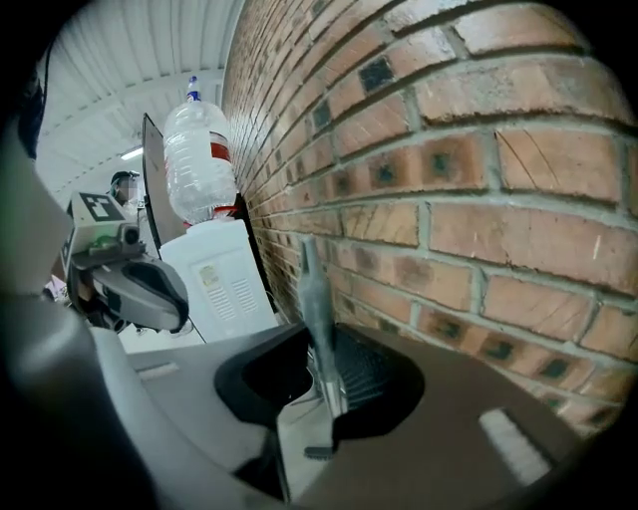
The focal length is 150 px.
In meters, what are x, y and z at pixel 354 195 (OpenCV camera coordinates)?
(0.045, -0.077, 0.197)

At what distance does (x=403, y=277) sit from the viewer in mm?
171

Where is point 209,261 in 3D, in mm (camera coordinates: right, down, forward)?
(-329, 28, 383)

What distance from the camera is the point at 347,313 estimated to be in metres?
0.310

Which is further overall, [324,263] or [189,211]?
[189,211]

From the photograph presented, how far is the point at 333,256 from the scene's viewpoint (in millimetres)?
288

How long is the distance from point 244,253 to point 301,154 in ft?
1.078

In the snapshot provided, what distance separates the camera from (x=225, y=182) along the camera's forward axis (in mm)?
419

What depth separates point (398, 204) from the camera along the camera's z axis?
0.490 feet

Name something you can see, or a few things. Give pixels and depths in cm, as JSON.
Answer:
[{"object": "broom", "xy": [317, 309], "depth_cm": 10.2}]

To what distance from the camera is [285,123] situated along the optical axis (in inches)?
10.67

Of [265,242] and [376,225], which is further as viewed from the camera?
[265,242]

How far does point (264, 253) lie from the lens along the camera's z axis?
0.904 meters

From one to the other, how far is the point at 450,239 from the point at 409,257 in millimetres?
50

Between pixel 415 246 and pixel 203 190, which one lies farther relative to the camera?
pixel 203 190

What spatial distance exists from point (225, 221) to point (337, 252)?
39.0 centimetres

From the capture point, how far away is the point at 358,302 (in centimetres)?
26.4
